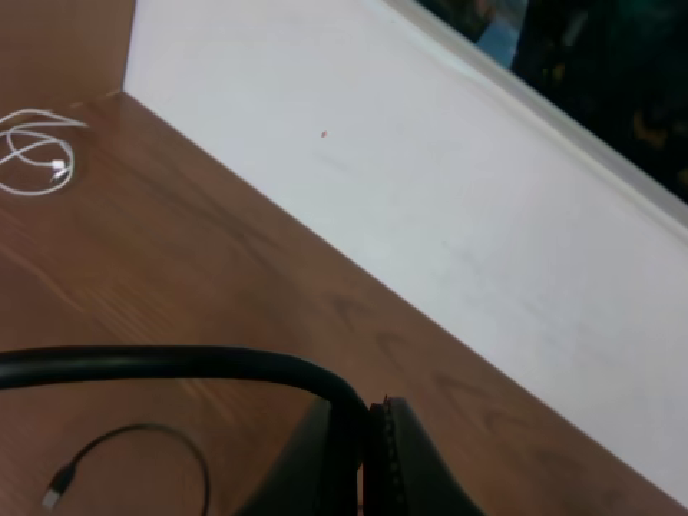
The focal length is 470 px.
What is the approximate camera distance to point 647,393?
0.69m

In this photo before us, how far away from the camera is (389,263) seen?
0.76 meters

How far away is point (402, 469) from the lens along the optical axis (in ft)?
0.21

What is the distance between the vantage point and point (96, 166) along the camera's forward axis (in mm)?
687

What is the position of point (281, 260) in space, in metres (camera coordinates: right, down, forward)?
(-0.096, 0.003, 0.731)

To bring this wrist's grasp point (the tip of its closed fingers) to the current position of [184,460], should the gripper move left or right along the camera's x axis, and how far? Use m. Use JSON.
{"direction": "left", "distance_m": 0.170}

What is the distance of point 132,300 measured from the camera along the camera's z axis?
1.904 feet

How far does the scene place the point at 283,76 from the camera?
0.67 m

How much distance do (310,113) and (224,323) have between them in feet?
1.06

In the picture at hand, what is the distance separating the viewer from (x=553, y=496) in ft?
2.20

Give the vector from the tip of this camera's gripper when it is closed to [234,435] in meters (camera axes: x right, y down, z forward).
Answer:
(-0.127, 0.167, 0.436)

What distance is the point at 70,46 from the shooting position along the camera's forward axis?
66.1cm

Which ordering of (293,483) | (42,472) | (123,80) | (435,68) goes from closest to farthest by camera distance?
(293,483) → (42,472) → (435,68) → (123,80)

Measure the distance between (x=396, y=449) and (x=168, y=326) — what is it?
0.56 meters

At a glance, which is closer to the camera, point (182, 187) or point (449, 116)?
point (449, 116)

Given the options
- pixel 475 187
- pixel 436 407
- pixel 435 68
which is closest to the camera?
pixel 435 68

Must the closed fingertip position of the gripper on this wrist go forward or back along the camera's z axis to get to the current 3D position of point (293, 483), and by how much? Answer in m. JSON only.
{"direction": "back", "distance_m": 0.033}

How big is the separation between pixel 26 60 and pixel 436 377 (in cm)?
72.0

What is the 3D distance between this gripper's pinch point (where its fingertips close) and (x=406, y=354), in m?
0.64

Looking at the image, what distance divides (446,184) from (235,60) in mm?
358

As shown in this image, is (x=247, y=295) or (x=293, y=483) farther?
(x=247, y=295)

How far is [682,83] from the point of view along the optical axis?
1.13m

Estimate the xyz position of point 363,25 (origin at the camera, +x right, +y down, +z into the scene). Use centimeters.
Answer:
(2.5, -29.6, 58.8)

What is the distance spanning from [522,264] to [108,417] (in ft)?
1.82

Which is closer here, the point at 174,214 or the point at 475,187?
the point at 475,187

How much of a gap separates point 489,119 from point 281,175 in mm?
340

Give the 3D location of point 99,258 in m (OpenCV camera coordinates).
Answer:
(-0.308, 0.001, 0.598)
